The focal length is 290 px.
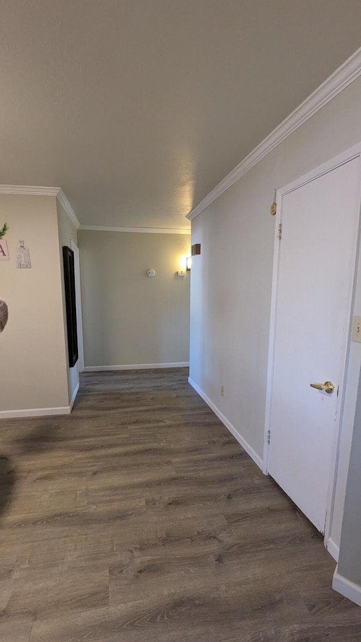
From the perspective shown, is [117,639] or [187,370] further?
[187,370]

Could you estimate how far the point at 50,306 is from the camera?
10.3 feet

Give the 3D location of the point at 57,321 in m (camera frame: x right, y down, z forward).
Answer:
(-1.37, 0.02, 3.16)

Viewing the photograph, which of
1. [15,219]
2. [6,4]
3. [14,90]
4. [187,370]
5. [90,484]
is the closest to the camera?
[6,4]

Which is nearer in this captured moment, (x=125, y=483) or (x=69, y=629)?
(x=69, y=629)

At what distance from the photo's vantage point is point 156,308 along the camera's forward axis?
17.0 ft

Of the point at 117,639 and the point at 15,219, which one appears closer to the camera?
the point at 117,639

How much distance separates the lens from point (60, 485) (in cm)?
208

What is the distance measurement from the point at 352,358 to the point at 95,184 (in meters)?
2.76

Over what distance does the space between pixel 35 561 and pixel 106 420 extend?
5.57 feet

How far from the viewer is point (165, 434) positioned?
286cm

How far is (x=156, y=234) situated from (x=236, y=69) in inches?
145

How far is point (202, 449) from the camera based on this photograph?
2599mm

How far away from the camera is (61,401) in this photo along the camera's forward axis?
3276 millimetres

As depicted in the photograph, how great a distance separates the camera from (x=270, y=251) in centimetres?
216

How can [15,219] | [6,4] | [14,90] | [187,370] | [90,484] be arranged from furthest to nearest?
[187,370] → [15,219] → [90,484] → [14,90] → [6,4]

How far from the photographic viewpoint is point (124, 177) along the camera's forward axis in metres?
2.78

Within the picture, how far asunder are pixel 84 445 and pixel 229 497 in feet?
4.61

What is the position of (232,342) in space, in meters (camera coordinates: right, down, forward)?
(0.51, 0.22, 2.86)

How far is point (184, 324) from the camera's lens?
5.32 metres

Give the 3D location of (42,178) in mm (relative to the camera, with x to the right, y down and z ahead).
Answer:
(-1303, -1338, 2731)

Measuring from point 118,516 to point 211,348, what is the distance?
2.06 meters

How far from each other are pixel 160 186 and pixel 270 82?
1630 millimetres
